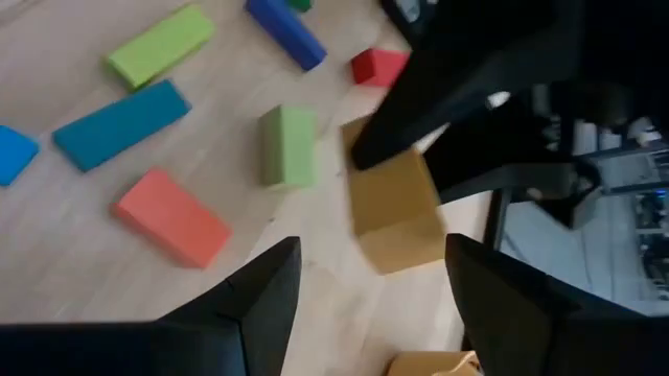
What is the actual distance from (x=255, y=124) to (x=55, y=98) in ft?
0.405

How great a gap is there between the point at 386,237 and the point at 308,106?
22.1 centimetres

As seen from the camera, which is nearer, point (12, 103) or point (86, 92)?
point (12, 103)

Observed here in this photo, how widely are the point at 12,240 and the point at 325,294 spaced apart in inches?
8.12

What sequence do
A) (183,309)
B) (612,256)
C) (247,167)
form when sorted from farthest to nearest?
(612,256)
(247,167)
(183,309)

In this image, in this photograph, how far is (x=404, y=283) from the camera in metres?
0.362

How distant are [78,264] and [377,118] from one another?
7.01 inches

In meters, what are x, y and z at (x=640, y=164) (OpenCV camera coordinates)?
(2.905, -0.251, 3.208)

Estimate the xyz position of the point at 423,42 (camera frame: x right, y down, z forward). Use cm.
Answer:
(3.3, -5.6, 12.8)

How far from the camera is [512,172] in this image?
0.470 feet

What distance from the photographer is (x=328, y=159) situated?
1.037 feet

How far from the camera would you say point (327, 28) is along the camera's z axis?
340mm

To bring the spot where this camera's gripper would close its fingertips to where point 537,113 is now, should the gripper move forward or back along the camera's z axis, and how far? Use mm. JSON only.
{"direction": "forward", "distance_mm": 39}

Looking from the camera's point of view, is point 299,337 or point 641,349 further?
point 299,337

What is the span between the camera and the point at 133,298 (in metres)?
0.197

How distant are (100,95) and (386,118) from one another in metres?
0.179

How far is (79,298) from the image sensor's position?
0.593ft

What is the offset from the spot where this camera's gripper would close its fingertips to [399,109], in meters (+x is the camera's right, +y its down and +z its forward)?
(0.012, -0.048, 0.013)

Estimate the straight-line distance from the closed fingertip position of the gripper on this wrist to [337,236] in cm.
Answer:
20.1

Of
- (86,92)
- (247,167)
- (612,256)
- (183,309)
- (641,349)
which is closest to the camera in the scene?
(641,349)

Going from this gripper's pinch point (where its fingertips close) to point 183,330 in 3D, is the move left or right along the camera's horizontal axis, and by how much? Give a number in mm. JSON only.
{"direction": "left", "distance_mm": 30}

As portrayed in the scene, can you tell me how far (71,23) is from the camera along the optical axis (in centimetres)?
19.6

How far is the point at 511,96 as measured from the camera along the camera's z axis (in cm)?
16.5

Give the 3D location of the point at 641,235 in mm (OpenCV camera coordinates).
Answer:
(3642, 535, 4009)

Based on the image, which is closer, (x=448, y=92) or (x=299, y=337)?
(x=448, y=92)

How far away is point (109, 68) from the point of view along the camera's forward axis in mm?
205

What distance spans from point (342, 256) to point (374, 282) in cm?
5.0
